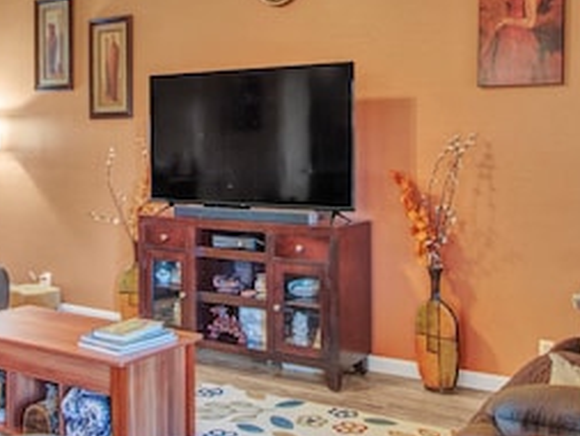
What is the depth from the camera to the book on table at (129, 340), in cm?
299.1
